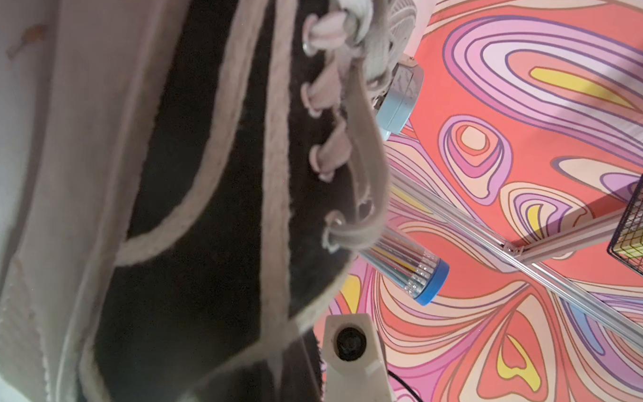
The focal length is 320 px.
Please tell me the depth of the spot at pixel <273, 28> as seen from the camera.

Roughly 61 millimetres

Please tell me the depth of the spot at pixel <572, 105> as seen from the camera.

Roughly 566 millimetres

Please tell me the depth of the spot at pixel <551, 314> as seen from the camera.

Roughly 896 millimetres

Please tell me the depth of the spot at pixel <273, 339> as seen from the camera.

Roughly 78 millimetres

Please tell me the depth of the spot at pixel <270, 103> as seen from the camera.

Roughly 65 millimetres

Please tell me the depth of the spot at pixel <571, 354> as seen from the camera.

Roughly 870 millimetres

